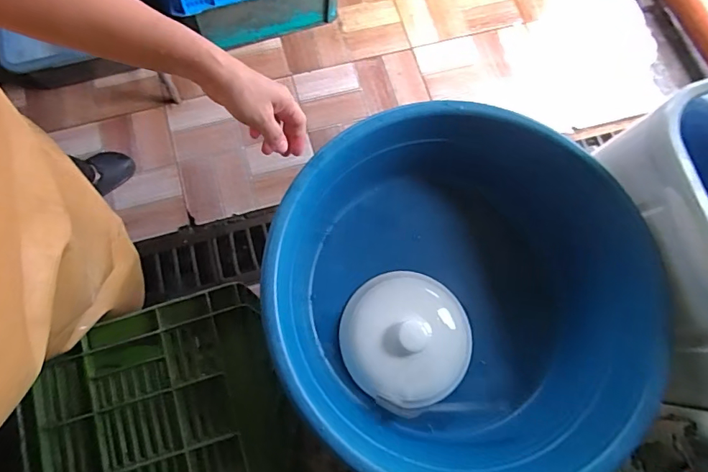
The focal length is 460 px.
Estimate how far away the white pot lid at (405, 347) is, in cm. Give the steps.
Edges: (405, 270), (405, 409)
True size ≈ 20.3 cm
Size in pixels = 409 − 270 = 139 px
Distance = focal length × true size ÷ size in pixels = 460 × 20.3 ÷ 139 = 67.2 cm
